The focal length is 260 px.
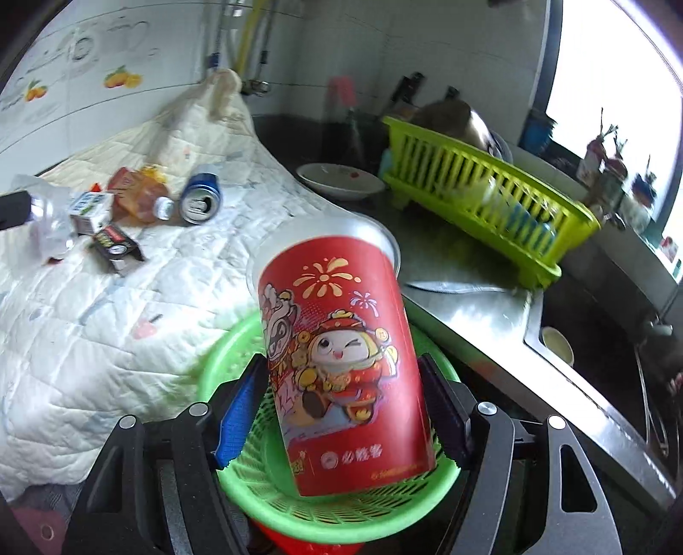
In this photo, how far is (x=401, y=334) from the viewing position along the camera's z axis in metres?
0.099

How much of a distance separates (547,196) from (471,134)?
0.558 ft

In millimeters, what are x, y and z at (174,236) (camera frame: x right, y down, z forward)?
(-226, -73, 302)

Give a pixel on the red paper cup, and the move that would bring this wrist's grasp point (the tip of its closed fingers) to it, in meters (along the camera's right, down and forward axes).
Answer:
(342,376), offset (-0.001, -0.009, -0.048)

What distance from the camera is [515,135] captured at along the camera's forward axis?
0.496m

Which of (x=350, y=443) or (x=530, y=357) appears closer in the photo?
(x=350, y=443)

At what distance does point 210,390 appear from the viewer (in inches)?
8.24

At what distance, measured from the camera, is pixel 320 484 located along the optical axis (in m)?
0.068

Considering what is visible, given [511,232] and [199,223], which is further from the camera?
[511,232]

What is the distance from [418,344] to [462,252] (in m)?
0.223

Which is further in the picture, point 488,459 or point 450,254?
point 450,254

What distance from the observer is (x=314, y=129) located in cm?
63.6

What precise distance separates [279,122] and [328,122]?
0.174 m

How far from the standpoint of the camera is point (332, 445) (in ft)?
0.234

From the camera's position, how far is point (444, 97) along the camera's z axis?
56.5 cm

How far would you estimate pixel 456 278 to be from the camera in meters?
0.363

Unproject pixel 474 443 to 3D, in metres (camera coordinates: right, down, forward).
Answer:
(0.039, 0.045, 0.061)

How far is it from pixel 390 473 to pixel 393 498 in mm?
210
